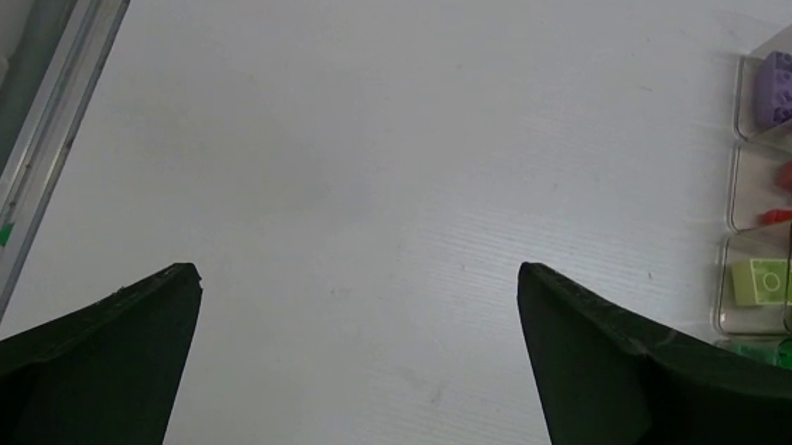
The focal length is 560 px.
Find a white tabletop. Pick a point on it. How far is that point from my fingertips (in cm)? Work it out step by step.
Where the fingertips would meet: pixel (354, 274), depth ≈ 14.9 cm
White tabletop: pixel (386, 79), depth ≈ 41.1 cm
Forward = object depth - fingertip depth = 41.1 - 14.9 = 26.2 cm
Right of the fingertips ≈ 1.4 cm
Down from the fingertips ≈ -11.6 cm
Straight-line distance = sqrt(forward^2 + right^2 + down^2) = sqrt(26.2^2 + 1.4^2 + (-11.6)^2) = 28.7 cm
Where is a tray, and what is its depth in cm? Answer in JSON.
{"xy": [738, 95], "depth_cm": 44.0}
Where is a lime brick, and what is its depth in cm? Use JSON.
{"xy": [767, 283], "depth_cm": 38.3}
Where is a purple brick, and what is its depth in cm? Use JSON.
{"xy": [782, 92], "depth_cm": 42.2}
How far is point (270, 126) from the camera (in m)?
0.394
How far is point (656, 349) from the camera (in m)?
0.085
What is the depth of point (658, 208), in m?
0.411
